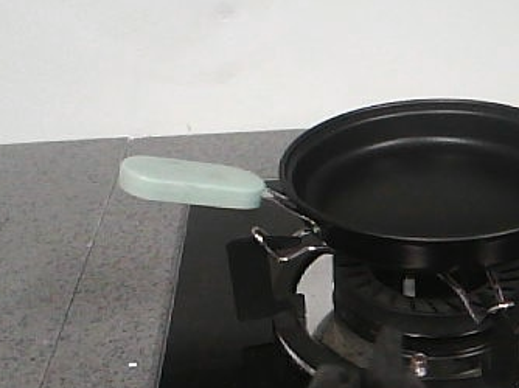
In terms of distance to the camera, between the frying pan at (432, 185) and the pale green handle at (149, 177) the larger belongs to the frying pan.
